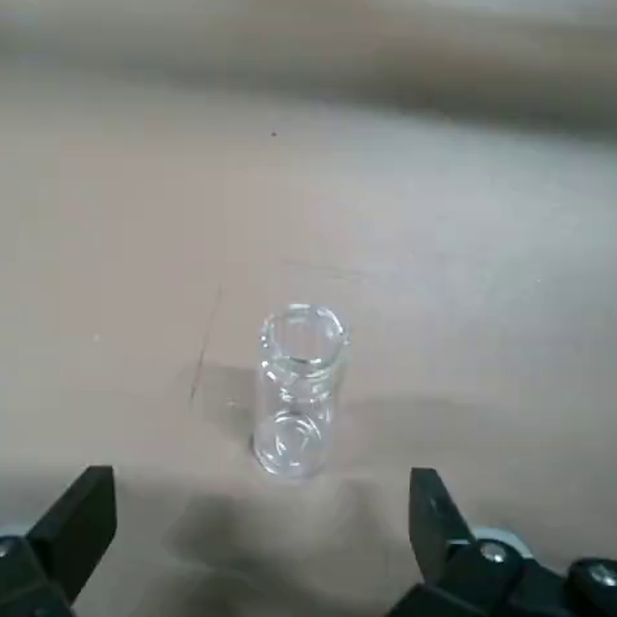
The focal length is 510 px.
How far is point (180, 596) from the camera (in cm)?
16.0
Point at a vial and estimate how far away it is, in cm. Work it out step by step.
Location: (305, 339)
Edge pixels: (282, 475), (310, 305)
Span in the image = sqrt((310 - 282)^2 + (475 - 305)^2) = 172 px
Real span: about 6.4 cm
Distance from the camera = focal length * real span / span in the image = 510 * 6.4 / 172 = 19.0 cm
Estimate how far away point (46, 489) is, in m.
0.18
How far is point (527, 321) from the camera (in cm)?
24.2
